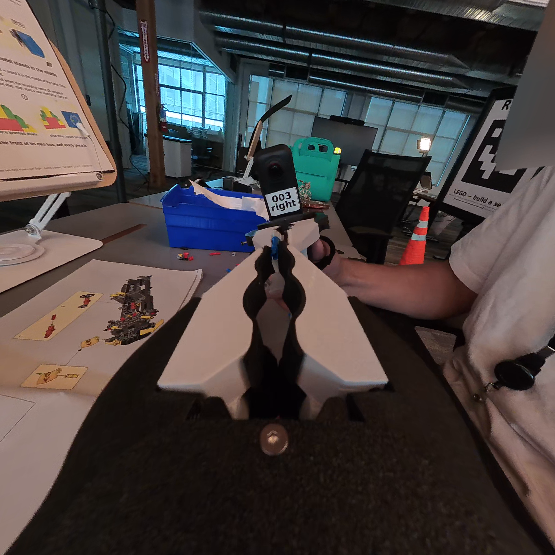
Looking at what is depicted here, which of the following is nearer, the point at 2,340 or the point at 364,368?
the point at 364,368

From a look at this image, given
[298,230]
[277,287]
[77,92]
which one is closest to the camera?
[298,230]

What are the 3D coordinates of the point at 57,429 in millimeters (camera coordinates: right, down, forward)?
(-166, 115, 176)

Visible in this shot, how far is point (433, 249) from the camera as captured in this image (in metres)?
3.500

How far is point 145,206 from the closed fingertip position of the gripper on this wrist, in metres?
0.763

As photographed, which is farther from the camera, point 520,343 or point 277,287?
point 520,343

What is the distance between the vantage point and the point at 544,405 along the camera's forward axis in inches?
9.30

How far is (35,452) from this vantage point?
0.163m

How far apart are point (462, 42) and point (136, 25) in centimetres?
572.7

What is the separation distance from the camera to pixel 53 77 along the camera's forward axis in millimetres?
369

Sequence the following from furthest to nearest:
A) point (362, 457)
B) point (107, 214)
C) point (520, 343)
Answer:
point (107, 214) > point (520, 343) > point (362, 457)

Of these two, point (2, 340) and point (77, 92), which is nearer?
point (2, 340)

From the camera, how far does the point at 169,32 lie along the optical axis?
4197 mm

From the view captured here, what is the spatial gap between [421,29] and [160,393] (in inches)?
238.24

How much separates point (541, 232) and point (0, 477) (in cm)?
54.4

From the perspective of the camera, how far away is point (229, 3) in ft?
13.605

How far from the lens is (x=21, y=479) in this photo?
0.499 feet

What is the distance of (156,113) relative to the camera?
142.90 inches

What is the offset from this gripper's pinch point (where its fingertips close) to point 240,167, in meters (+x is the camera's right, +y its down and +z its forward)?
(-0.671, -1.978, 4.055)

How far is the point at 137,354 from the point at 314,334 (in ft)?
0.186

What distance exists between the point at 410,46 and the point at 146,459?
614.2cm

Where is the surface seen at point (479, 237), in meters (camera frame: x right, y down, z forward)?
(0.317, -0.062, 0.366)

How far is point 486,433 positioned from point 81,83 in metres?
5.852

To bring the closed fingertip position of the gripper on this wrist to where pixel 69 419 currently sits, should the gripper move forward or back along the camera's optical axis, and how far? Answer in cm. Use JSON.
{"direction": "forward", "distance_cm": 2.9}

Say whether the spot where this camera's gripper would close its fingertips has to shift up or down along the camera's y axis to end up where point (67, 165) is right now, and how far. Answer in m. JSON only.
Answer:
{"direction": "up", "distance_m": 0.162}

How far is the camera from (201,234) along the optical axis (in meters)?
0.513

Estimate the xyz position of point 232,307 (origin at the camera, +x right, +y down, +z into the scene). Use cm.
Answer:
(-1.8, 1.2, 9.2)
